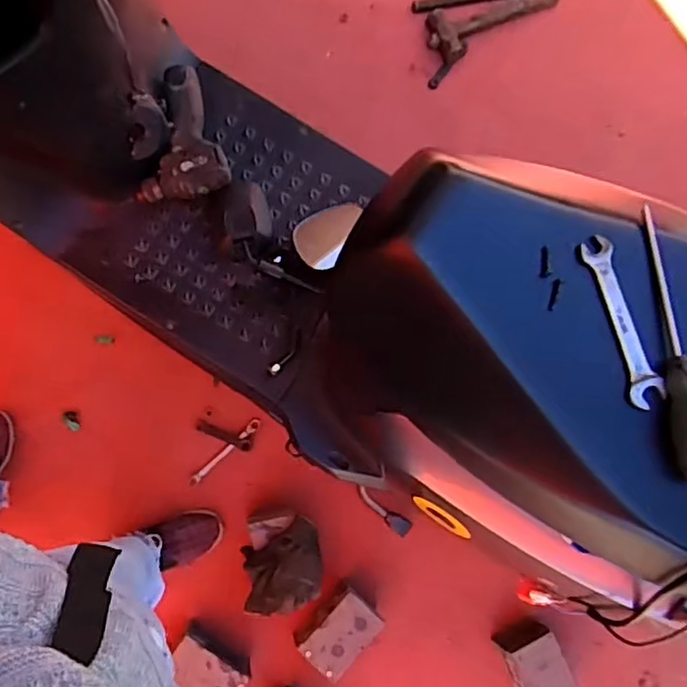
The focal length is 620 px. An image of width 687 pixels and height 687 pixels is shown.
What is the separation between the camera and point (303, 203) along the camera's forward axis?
0.99 metres

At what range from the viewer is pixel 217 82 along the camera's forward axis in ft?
3.33

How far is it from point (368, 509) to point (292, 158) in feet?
2.24

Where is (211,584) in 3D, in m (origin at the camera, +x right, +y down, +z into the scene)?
(-0.268, 0.489, 1.200)

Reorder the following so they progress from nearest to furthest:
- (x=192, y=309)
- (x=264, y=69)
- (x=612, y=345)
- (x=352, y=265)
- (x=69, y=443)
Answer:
(x=612, y=345) < (x=352, y=265) < (x=192, y=309) < (x=69, y=443) < (x=264, y=69)

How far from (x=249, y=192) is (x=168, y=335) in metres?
0.26

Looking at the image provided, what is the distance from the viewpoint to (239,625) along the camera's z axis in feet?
3.92

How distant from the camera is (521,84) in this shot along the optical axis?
1596 millimetres

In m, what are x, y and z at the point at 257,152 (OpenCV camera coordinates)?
(-0.139, -0.293, 1.005)

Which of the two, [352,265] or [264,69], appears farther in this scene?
[264,69]

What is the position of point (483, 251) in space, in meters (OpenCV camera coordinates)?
(0.132, -0.085, 0.626)

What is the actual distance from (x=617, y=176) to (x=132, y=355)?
4.001ft

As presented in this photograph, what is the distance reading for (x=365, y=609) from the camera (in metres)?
1.17

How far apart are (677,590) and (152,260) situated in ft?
2.58

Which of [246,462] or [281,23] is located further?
[281,23]

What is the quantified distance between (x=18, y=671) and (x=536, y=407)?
47.0 cm

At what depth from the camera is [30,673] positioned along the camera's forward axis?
0.899 feet

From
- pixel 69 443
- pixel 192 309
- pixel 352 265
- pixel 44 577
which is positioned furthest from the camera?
pixel 69 443

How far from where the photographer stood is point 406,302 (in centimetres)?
63.1

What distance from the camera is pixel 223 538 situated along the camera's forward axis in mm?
1221

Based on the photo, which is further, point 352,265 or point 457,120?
point 457,120

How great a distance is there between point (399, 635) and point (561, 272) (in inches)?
36.65

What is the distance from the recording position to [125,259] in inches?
36.83
